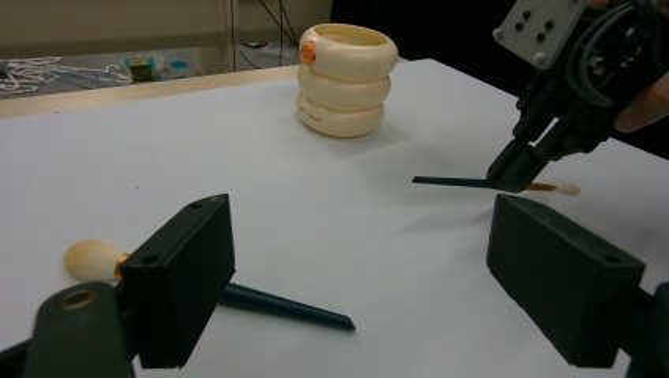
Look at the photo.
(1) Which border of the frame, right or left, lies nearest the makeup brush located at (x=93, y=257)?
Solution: left
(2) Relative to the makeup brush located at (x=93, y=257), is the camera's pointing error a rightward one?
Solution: yes
